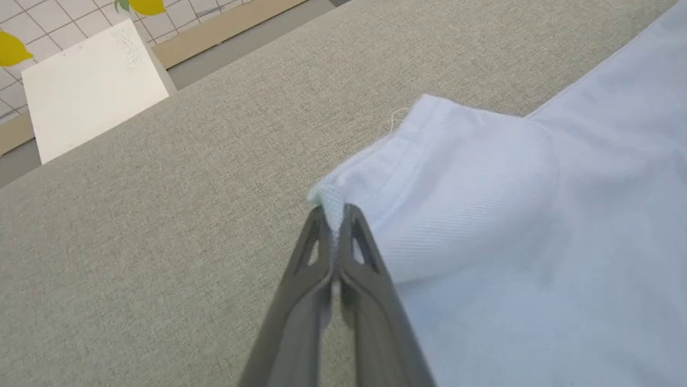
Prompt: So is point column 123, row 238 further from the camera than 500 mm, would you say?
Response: no

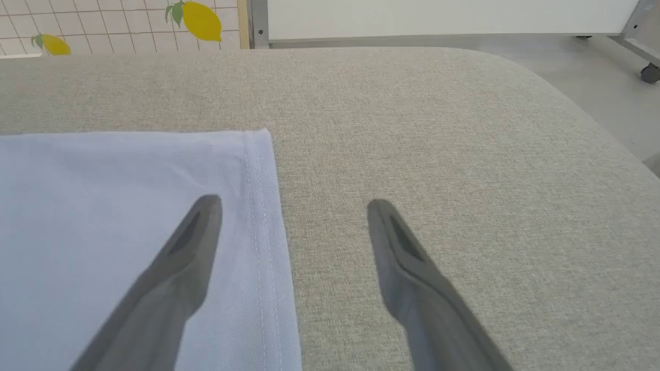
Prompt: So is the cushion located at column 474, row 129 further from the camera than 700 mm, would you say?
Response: no

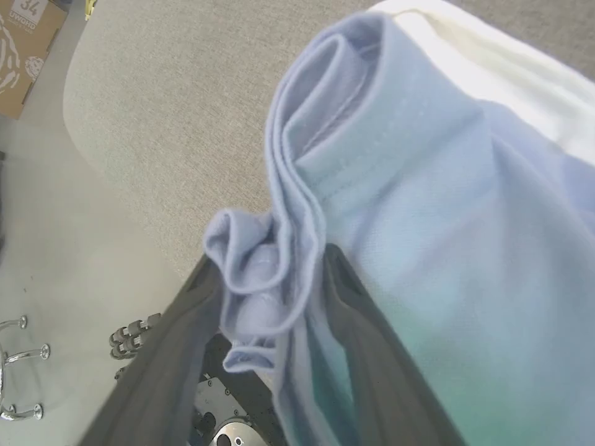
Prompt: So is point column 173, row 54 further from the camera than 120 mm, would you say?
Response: yes

